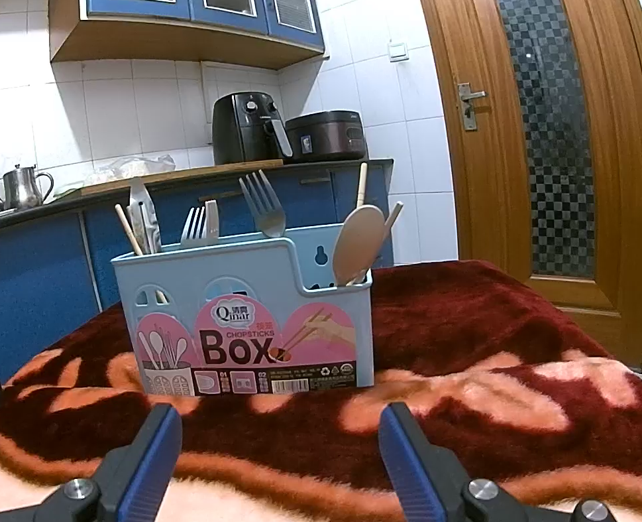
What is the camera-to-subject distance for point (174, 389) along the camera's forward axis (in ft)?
0.95

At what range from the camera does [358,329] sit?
274 mm

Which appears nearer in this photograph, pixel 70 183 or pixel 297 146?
pixel 70 183

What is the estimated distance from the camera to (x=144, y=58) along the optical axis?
1274 mm

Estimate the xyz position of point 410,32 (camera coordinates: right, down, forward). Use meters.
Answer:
(0.375, -0.921, 1.425)

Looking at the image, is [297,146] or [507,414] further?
[297,146]

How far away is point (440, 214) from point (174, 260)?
56.56 inches

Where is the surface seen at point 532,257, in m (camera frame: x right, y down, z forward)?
(0.784, -0.033, 1.366)

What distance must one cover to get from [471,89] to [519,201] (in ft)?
1.44

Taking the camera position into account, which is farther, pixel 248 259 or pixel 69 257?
pixel 69 257

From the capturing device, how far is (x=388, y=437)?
10.7 centimetres

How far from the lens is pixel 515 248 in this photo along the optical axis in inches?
54.82

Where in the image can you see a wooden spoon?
(360, 244)

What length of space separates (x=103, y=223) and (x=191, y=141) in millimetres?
836

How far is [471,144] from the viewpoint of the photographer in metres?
1.40

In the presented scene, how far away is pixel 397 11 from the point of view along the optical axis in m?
1.43

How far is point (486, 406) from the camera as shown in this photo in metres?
0.22

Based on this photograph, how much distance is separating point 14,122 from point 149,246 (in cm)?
108.3
